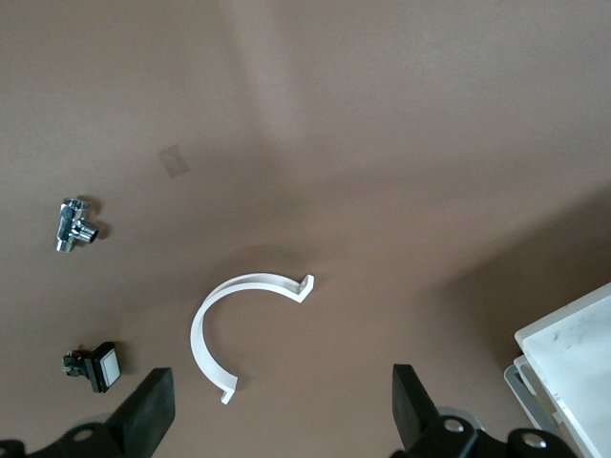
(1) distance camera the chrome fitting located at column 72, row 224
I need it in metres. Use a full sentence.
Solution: Relative to the camera, the chrome fitting located at column 72, row 224 sits at a depth of 0.392 metres.
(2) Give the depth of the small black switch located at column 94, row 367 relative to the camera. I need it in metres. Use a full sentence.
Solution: From where the picture was taken, the small black switch located at column 94, row 367 is about 0.429 metres away.
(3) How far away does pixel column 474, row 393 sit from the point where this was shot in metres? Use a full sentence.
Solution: Pixel column 474, row 393 appears at a camera distance of 0.483 metres.
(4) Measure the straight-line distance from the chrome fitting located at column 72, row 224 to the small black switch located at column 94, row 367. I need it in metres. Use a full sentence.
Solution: The real-world distance between the chrome fitting located at column 72, row 224 and the small black switch located at column 94, row 367 is approximately 0.171 metres.
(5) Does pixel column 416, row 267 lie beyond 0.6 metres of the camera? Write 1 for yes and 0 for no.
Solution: 0
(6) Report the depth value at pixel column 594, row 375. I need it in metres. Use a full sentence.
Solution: The range from the camera to pixel column 594, row 375 is 0.423 metres.
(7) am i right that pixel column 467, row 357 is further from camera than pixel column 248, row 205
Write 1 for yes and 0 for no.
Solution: 1
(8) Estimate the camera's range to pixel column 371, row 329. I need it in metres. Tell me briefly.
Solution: The depth of pixel column 371, row 329 is 0.450 metres.
